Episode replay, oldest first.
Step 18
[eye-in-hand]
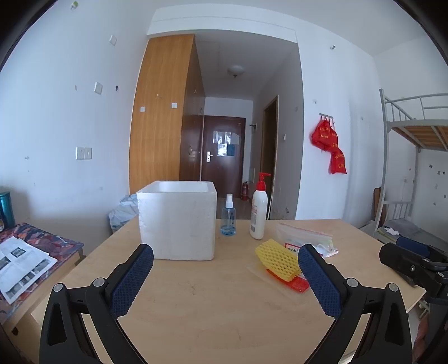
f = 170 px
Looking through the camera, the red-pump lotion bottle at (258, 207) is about 0.49 meters away.
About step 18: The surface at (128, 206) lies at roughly 1.45 meters from the camera.
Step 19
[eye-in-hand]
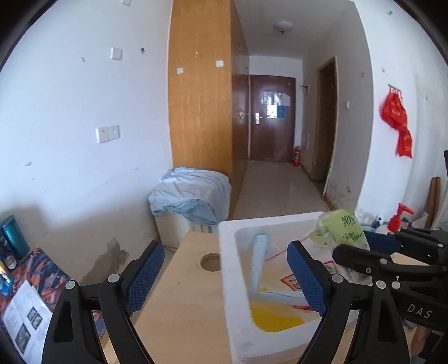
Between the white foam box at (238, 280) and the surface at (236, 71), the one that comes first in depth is the white foam box at (238, 280).
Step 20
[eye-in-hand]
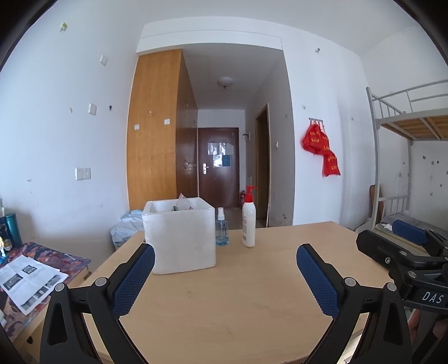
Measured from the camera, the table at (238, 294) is 0.32 meters away.
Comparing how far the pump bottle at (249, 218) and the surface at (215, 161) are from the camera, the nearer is the pump bottle at (249, 218).
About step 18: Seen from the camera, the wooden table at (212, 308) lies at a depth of 0.24 meters.
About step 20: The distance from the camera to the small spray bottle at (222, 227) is 0.56 meters.
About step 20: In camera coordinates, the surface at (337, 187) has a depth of 1.80 meters.
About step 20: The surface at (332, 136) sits 1.70 meters from the camera.
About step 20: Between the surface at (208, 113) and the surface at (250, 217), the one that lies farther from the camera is the surface at (208, 113).
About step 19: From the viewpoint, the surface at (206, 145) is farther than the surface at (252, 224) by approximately 1.26 meters.
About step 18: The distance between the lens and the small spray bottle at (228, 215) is 0.52 meters.
